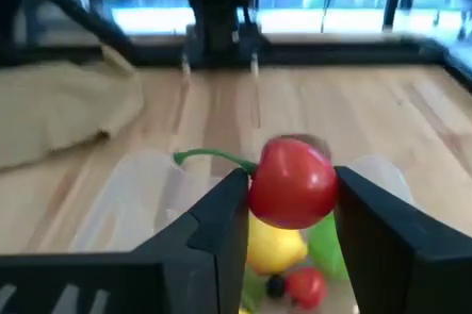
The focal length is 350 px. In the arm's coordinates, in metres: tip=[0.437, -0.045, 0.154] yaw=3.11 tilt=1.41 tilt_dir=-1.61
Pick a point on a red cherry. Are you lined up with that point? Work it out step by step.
Red cherry: at (290, 181)
Spot straight below the gripper: (294, 183)
Error right in the picture ≈ -0.003 m
Error up in the picture ≈ -0.012 m
Picture right, in the arm's axes = (cos(yaw), sin(yaw)) = (cos(3.11), sin(3.11)) = (-1.000, 0.032)
Picture up, in the arm's axes = (-sin(yaw), cos(yaw)) = (-0.032, -1.000)
Move = error right · picture right + error up · picture up = -0.003 · (-1.000, 0.032) + (-0.012) · (-0.032, -1.000) = (0.003, 0.012) m
New position = tip + move = (0.437, -0.045) + (0.003, 0.012) = (0.440, -0.033) m
Distance to move = √(0.003² + 0.012²) = 0.012 m
Lined up (within 0.02 m)? 0.012 < 0.02, so yes
